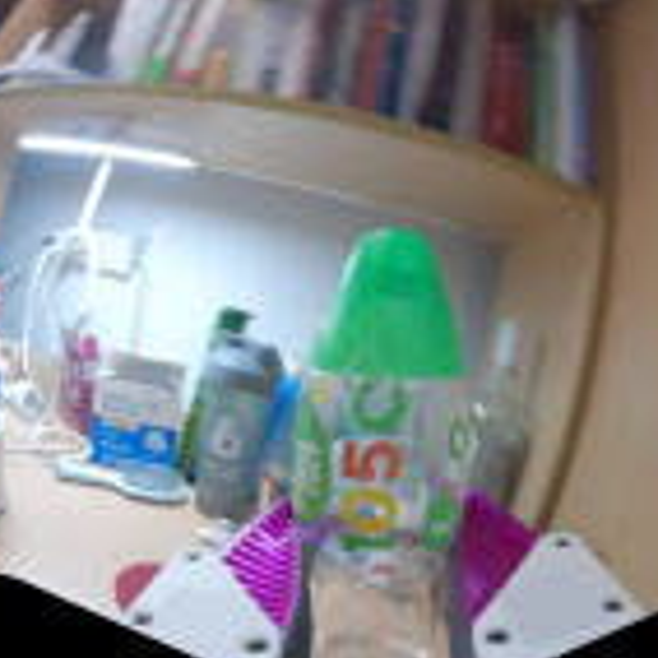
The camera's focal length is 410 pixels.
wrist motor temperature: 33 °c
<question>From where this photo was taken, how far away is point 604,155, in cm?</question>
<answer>Around 35.7 centimeters</answer>
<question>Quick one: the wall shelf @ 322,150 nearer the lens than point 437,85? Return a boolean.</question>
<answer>False</answer>
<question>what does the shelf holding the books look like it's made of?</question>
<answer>light wood</answer>
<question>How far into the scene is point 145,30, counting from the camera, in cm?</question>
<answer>Around 38.5 centimeters</answer>
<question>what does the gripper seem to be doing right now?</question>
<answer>gripping a clear bottle</answer>
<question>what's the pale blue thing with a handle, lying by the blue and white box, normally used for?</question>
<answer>brushing hair</answer>
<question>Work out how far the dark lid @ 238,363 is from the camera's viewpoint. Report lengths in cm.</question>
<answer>Around 42.9 centimeters</answer>
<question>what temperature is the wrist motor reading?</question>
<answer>the wrist motor is reading 33 °c.</answer>
